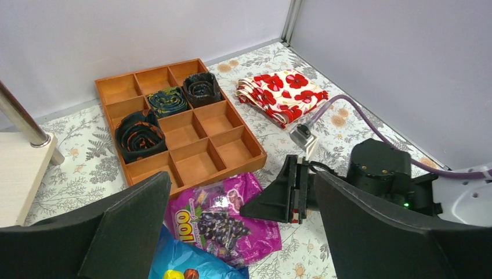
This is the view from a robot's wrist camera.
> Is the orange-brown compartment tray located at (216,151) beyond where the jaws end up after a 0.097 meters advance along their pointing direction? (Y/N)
Y
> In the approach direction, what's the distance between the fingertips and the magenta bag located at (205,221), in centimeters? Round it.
7 centimeters
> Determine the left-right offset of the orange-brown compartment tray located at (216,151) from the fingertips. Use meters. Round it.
0.06 meters to the left
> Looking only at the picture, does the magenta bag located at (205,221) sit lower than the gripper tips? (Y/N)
Y
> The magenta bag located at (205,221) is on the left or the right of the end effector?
Left
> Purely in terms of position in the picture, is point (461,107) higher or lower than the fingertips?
Higher
